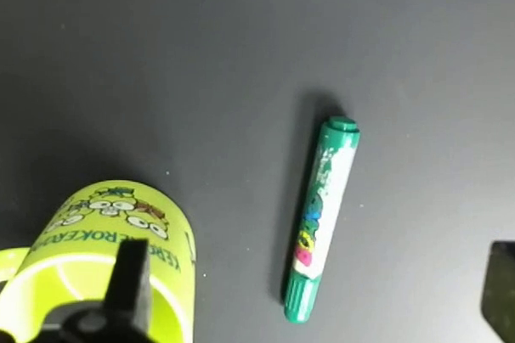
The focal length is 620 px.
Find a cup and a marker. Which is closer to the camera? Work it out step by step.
Cup: at (95, 237), depth ≈ 26.6 cm
Marker: at (322, 207), depth ≈ 32.3 cm
Depths: 26.6 < 32.3
Answer: cup
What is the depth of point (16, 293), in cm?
26.2
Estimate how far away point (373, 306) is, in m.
0.36
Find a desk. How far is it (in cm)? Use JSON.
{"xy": [464, 93], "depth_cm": 32.1}
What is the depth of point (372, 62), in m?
0.32
